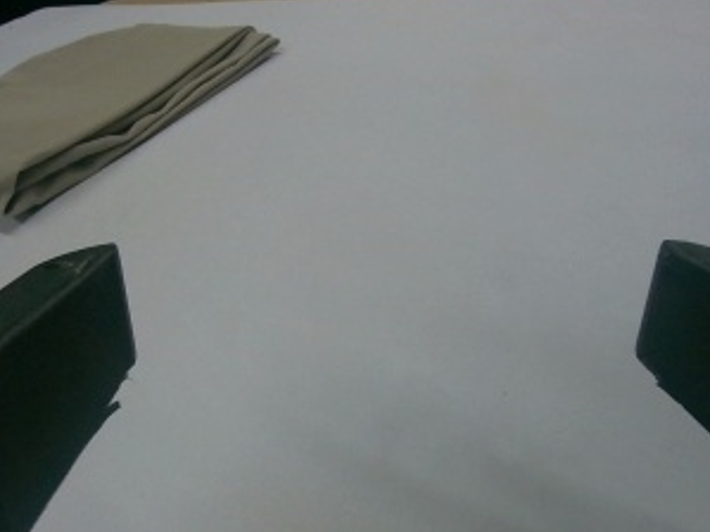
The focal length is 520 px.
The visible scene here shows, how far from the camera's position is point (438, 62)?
1.041ft

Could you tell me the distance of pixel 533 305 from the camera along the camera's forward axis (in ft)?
0.521

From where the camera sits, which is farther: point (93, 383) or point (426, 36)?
point (426, 36)

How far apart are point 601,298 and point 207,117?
0.252 meters

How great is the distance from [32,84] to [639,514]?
1.444ft

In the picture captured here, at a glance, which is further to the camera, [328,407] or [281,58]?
[281,58]

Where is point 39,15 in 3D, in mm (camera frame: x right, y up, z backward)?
(-405, 322, -654)

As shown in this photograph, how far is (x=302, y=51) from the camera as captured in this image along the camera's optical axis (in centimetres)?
37.7

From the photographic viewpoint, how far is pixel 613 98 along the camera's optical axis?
0.244 m

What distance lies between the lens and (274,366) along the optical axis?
160 mm

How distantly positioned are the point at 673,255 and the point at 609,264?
9.2cm

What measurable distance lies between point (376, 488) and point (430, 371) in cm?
3.7

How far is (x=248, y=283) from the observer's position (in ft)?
0.635

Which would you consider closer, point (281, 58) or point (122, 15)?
point (281, 58)

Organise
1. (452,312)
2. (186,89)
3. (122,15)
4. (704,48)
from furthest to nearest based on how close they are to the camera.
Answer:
(122,15), (186,89), (704,48), (452,312)

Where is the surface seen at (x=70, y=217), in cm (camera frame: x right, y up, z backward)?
(-14.3, 2.4, -25.7)

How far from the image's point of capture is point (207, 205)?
24.1 cm

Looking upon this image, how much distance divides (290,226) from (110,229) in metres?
0.092

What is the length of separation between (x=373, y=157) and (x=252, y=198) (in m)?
0.060

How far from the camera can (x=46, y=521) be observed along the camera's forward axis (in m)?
0.135

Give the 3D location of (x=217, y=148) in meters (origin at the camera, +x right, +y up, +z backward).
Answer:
(-0.076, 0.065, -0.284)

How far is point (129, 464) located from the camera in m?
0.144

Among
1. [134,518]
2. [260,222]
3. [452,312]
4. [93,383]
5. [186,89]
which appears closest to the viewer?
[93,383]
